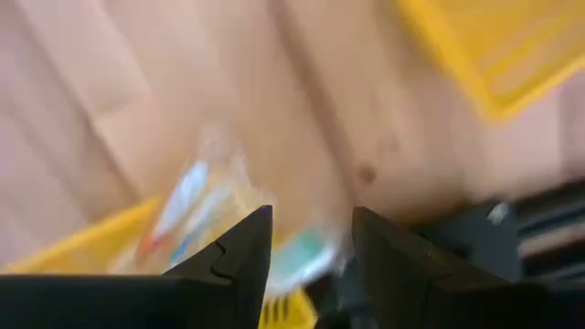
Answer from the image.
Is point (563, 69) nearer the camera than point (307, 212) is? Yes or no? Yes
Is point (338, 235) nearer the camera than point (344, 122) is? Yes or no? No
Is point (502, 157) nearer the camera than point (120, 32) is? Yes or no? No
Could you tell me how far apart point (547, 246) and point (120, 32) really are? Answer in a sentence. It's about 32.2cm.
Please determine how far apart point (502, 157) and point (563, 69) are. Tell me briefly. Roughly 8.6cm in a straight line.
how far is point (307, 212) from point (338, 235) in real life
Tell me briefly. Straight line: 3.1cm.
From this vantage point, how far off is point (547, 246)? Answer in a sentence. It's 21.8cm away.
